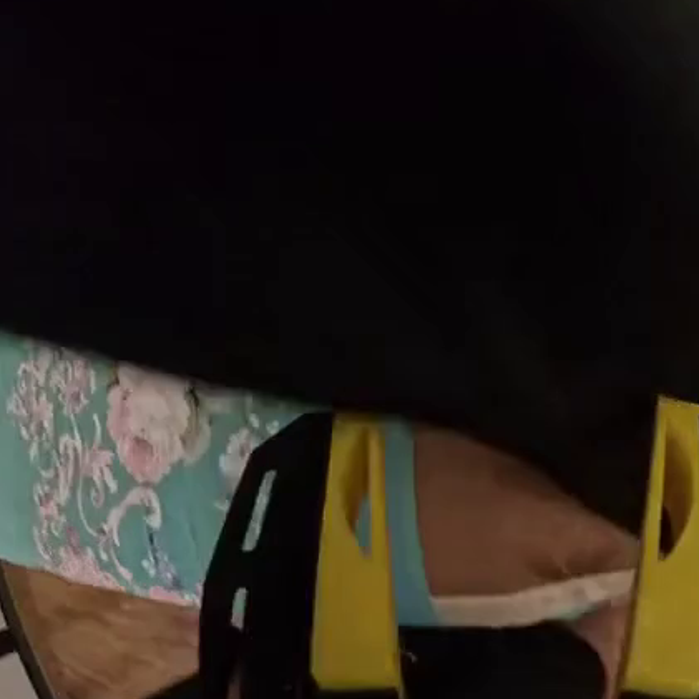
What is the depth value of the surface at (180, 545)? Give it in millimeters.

514 mm

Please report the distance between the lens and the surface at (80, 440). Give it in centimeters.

63.7 cm

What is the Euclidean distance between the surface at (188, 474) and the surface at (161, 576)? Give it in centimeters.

14.4 cm

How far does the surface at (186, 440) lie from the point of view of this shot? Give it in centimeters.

52.2 cm

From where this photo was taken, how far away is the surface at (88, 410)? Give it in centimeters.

63.5 cm

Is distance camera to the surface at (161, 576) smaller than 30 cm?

nope

